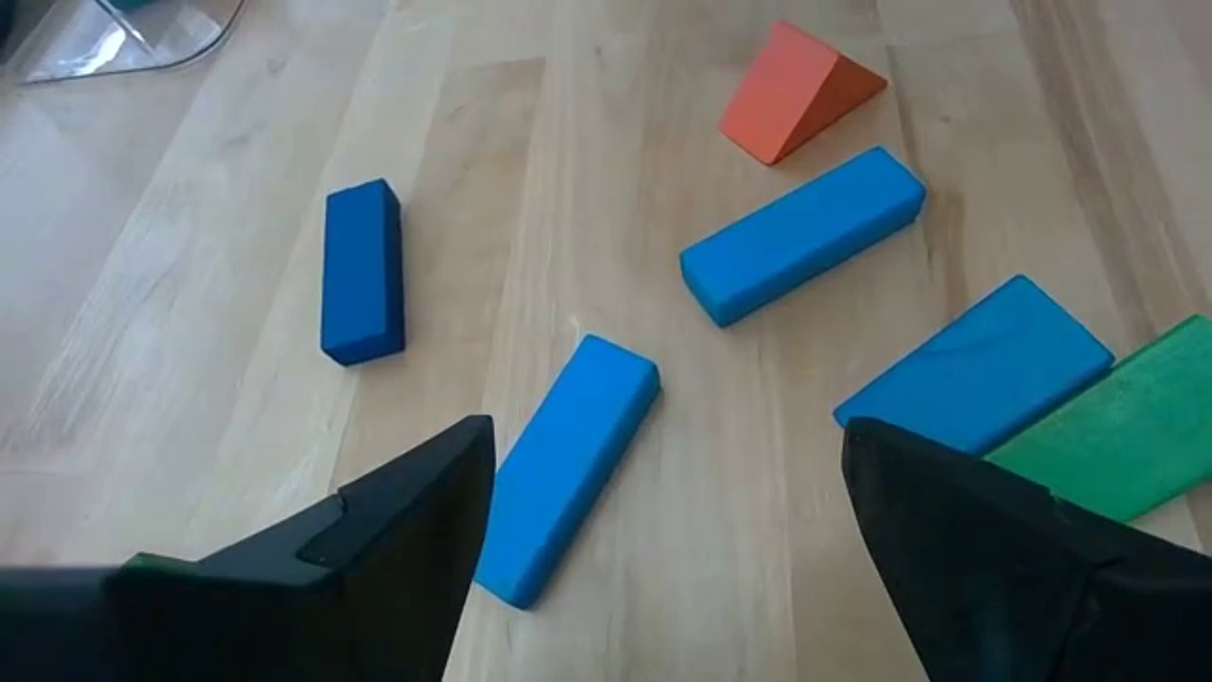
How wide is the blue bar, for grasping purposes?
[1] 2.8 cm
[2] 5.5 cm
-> [1]
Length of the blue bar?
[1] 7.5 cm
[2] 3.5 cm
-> [1]
